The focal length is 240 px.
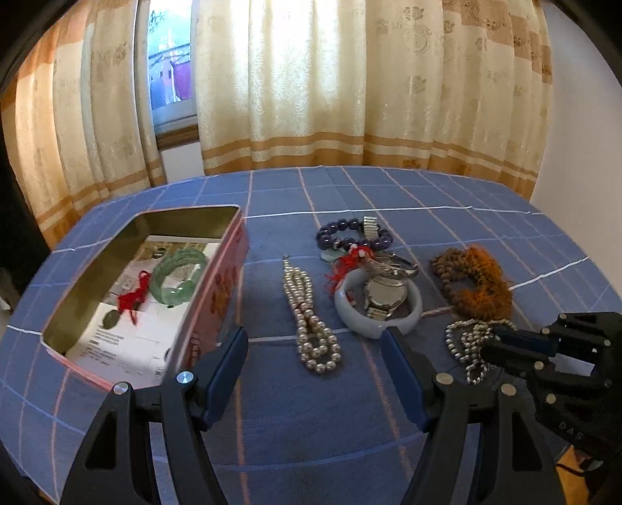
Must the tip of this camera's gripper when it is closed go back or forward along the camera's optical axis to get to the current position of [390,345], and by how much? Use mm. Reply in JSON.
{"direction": "back", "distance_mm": 31}

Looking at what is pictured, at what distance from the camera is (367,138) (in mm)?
767

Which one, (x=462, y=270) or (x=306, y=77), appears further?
(x=306, y=77)

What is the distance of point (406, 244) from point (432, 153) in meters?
0.846

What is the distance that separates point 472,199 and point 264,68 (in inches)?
25.80

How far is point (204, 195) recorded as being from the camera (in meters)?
0.360

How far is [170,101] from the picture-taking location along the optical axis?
0.926 m

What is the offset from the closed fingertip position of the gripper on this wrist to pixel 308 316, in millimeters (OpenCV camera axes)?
(-3, 1, 41)

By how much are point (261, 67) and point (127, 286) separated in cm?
67.4

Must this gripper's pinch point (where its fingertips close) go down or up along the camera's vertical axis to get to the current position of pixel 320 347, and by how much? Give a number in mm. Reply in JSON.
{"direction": "down", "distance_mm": 19}

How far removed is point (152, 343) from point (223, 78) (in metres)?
0.766

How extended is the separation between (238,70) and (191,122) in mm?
268

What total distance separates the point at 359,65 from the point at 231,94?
1.385ft

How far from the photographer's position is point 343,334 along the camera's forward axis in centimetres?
17.1

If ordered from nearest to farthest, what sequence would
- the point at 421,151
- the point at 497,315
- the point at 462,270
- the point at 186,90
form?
the point at 497,315 → the point at 462,270 → the point at 421,151 → the point at 186,90

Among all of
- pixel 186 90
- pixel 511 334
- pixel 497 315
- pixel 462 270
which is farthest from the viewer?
pixel 186 90

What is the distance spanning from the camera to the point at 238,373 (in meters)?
0.092

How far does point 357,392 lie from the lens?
0.135 meters

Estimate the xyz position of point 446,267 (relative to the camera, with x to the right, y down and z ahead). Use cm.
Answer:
(13.2, 0.0, 21.1)

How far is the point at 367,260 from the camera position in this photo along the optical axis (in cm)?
19.5

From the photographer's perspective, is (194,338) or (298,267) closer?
(194,338)

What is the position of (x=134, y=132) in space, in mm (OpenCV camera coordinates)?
(-554, -419, 492)

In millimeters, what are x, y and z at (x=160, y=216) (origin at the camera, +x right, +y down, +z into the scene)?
(-183, -62, 240)

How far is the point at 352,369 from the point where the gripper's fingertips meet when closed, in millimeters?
46

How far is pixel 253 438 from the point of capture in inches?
4.33

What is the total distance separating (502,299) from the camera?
7.15 inches
